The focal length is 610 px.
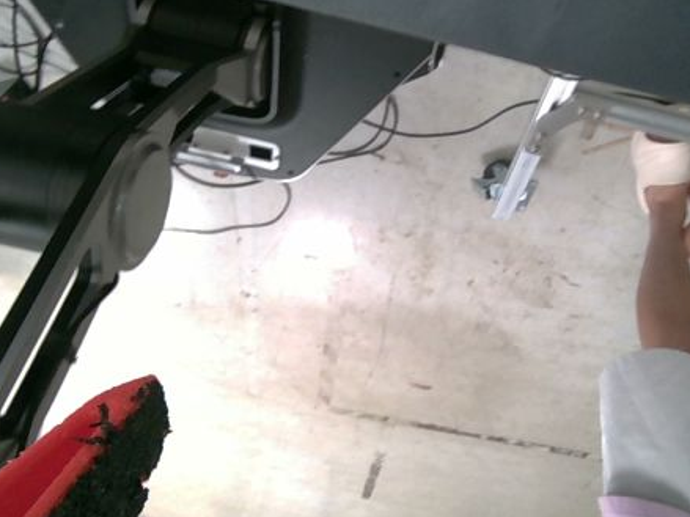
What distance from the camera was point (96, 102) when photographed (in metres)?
0.69

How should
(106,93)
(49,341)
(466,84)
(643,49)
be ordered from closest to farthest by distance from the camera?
(643,49) → (49,341) → (106,93) → (466,84)

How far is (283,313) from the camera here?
196.4 centimetres

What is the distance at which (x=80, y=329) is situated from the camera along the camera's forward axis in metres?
0.47

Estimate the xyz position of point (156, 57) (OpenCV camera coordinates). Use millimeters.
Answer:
(-226, -243, 755)

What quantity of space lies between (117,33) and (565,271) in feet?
3.95

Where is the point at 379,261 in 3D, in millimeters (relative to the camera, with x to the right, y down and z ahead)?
(100, 9, 1694)

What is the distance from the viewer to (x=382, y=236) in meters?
1.62

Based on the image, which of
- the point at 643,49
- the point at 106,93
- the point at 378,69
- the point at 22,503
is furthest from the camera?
the point at 378,69

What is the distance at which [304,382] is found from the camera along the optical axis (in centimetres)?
227.7

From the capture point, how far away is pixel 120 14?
2.681 ft

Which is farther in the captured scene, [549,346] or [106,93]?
[549,346]

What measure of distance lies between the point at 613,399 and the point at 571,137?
0.69 meters

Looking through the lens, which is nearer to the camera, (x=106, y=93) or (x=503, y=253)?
(x=106, y=93)

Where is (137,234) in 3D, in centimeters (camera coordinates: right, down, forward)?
(-17.4, -2.0, 53.2)

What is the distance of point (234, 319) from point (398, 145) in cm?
94.0

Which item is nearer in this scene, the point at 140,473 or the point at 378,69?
the point at 140,473

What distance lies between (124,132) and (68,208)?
0.274 feet

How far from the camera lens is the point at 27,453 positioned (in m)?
0.08

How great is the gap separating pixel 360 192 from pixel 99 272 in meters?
1.07

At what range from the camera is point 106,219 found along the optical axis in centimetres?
48.3

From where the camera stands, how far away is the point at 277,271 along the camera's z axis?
1.81 m
